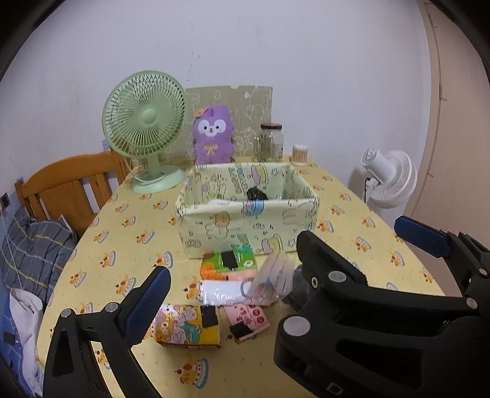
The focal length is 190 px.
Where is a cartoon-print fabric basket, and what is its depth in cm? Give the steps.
Position in the image: (261, 227)
Endpoints: (176, 213), (319, 204)
Size in pixels = √((319 − 176)² + (213 − 204)²) = 143 px
Actual size ≈ 18.7 cm
Distance from the camera = focal length × actual size / size in pixels = 190 × 18.7 / 143 = 24.8 cm
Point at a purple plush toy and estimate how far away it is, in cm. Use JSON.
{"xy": [213, 127], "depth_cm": 55.5}
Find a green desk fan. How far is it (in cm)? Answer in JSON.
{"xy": [145, 108], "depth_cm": 32.3}
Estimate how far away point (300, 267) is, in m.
0.230
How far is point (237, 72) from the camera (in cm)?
52.8
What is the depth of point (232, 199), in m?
0.387
